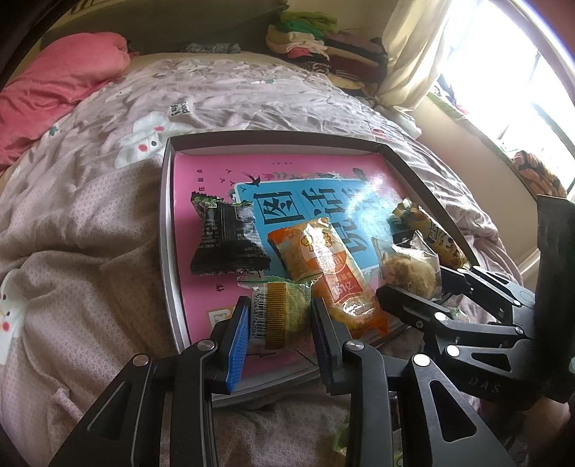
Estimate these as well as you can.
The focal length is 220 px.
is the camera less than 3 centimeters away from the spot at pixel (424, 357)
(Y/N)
N

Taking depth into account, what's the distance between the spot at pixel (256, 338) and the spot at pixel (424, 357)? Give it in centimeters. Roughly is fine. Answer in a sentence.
A string stretched from the spot at pixel (256, 338) to the spot at pixel (424, 357) would measure 8 centimeters.

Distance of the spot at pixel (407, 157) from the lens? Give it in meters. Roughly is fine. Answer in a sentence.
Relative to the camera, the spot at pixel (407, 157) sits at a depth of 0.36 meters.

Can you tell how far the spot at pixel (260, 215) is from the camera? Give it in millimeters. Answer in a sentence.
From the lens, the spot at pixel (260, 215) is about 186 millimeters away.

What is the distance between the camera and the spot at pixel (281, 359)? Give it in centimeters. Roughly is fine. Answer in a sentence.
From the viewpoint of this photo, the spot at pixel (281, 359) is 12 centimeters away.

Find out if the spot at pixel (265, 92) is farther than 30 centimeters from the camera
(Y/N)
Y

